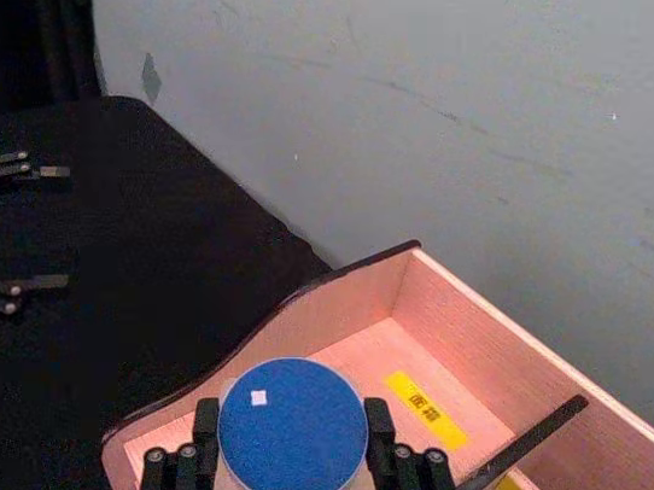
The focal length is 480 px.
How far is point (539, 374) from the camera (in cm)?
21.3
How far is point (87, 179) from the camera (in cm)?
55.6
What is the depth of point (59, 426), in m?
0.318
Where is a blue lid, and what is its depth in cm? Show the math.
Position in the image: (292, 419)
Endpoints: (219, 431), (366, 431)
Apparent span = 366 - 219 = 147 px
Actual span ~ 4.5 cm
Depth = focal length * actual span / apparent span = 480 * 4.5 / 147 = 14.7 cm
